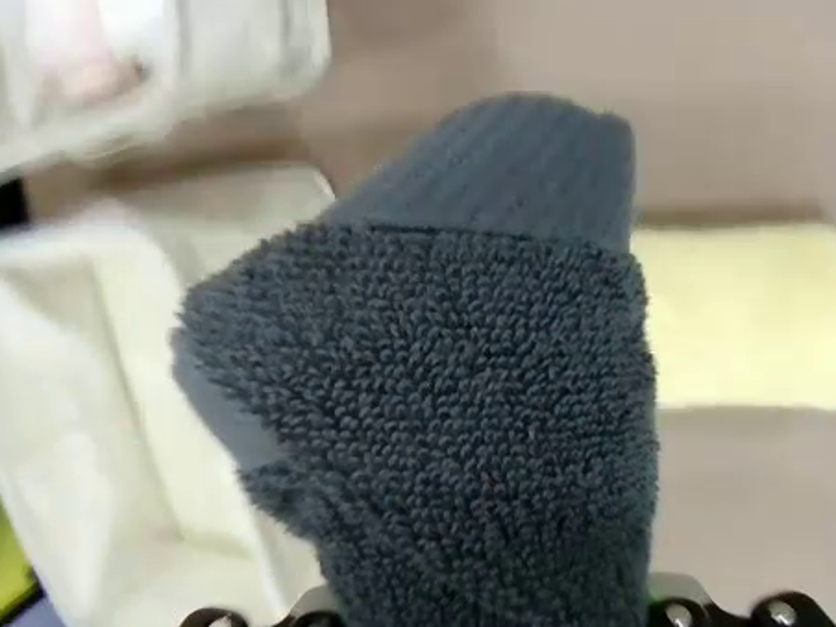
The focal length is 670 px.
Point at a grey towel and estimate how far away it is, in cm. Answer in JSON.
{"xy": [463, 435], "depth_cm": 8.9}
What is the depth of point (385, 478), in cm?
8.9
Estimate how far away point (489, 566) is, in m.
0.090
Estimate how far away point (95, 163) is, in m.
0.380
